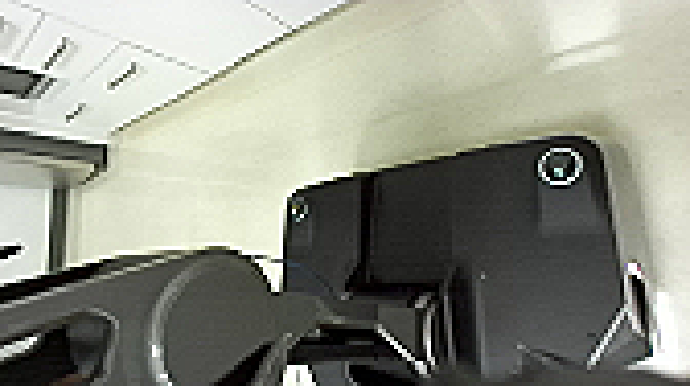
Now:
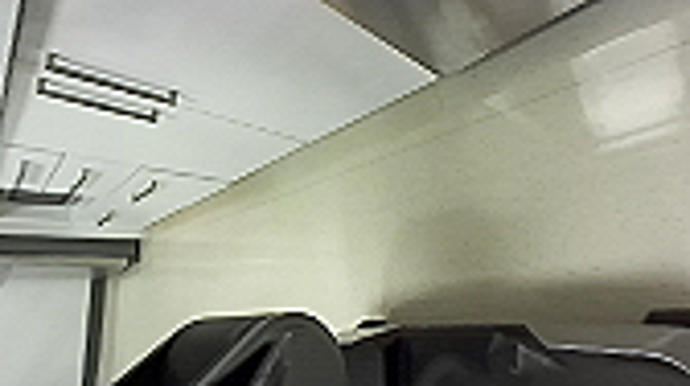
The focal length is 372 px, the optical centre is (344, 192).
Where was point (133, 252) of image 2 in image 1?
[100, 158]
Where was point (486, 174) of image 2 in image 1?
[456, 52]
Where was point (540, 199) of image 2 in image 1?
[498, 70]
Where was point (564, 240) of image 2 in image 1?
[514, 103]
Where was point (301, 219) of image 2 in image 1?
[281, 109]
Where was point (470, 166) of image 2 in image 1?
[442, 46]
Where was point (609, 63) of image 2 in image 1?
out of view
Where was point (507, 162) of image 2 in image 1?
[475, 40]
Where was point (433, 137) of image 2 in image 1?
[412, 22]
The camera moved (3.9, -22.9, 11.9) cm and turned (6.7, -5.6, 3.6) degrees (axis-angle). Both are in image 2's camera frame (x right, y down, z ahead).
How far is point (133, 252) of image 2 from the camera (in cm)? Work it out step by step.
Match in image 1: (100, 158)
Lens distortion: small
Without the rotation = (100, 158) rotated by (-6.7, 5.6, -3.6) degrees = (149, 216)
Disparity in y = 216 − 252 = -36 px
Pixels from centre = 216 − 192 = 24 px
Depth = (focal length × move down − pixels from centre × move ahead) / disparity = (372 × (-22.9) − 24 × 11.9) / (-36) = (-8518.8 − 285.6) / (-36) = -8804.4 / (-36) = 244.6 cm
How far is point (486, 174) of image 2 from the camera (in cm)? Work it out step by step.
Match in image 1: (456, 52)
Lens distortion: small
Without the rotation = (456, 52) rotated by (-6.7, 5.6, -3.6) degrees = (484, 88)
Disparity in y = 88 − 174 = -86 px
Pixels from centre = 88 − 192 = -104 px
Depth = (focal length × move down − pixels from centre × move ahead) / disparity = (372 × (-22.9) − (-104) × 11.9) / (-86) = (-8518.8 − (-1237.6)) / (-86) = -7281.2 / (-86) = 84.7 cm
